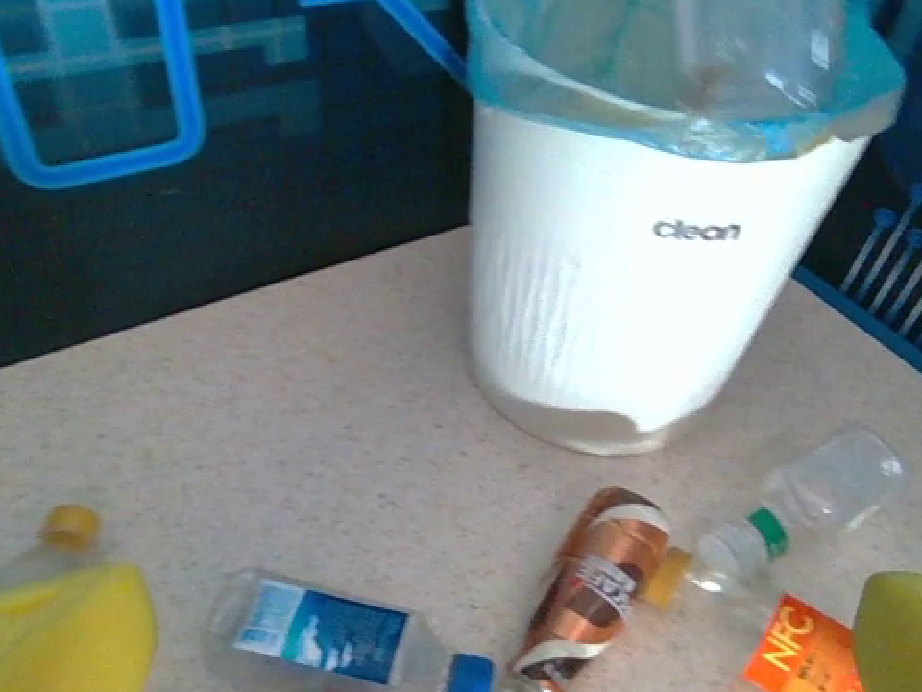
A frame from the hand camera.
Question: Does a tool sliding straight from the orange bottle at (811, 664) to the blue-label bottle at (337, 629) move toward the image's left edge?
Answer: yes

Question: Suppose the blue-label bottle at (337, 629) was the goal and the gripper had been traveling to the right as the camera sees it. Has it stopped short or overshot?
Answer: overshot

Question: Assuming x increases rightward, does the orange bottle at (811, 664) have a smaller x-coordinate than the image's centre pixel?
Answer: no

